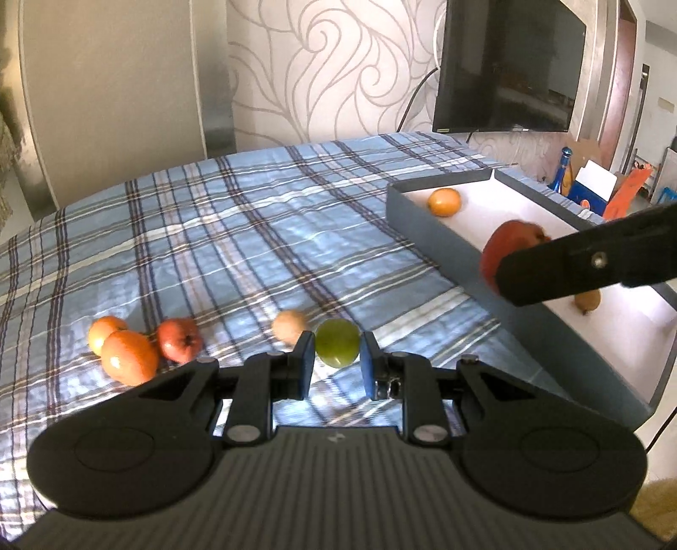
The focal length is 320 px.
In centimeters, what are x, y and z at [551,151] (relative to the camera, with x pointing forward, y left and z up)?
(122.0, -104.9, 56.0)

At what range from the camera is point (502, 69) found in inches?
25.70

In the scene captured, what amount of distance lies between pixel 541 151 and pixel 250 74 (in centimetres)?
128.2

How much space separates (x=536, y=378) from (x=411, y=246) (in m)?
0.166

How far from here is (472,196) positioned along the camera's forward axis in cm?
35.8

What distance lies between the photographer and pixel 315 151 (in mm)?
456

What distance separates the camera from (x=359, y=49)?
0.544 meters

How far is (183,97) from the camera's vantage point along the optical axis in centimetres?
39.9

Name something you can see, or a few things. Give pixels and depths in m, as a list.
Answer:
- green fruit (337, 347): 0.153 m

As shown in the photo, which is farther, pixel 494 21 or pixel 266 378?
pixel 494 21

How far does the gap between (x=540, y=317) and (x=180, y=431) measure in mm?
202

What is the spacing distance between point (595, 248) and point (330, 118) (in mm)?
634

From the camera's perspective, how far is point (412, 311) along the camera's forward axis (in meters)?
0.230

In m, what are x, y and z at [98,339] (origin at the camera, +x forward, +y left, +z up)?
(0.168, 0.165, -0.051)

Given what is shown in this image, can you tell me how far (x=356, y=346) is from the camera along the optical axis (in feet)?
0.506

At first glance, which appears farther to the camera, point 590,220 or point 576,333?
point 590,220

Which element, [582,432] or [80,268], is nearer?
[582,432]

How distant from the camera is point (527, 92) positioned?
0.762 metres
